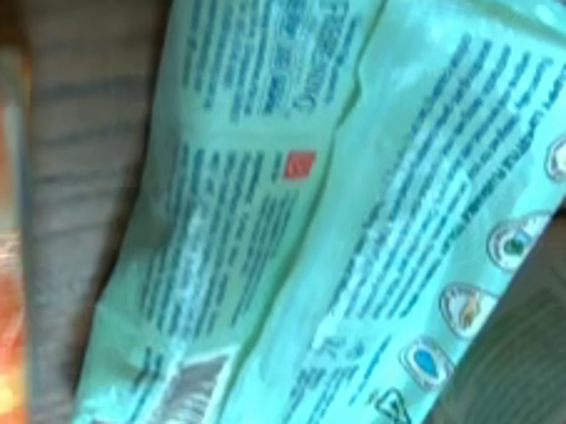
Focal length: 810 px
Prompt: Please identify which of point <307, 375> and point <432, 46> is nearest the camera.
Response: Point <432, 46>

Prompt: How far apart, point to point, are point <432, 46> and point <417, 168> in m? No need to be exact.
Response: About 0.02 metres

Prompt: the depth at point <462, 305> in m? No need to be exact.
Response: About 0.16 metres

Prompt: Camera-to-point <417, 168> range in m? No need to be exact.
Response: About 0.14 metres

Prompt: What's farther from the viewpoint: point <51, 228> or point <345, 143>?
Response: Point <51, 228>

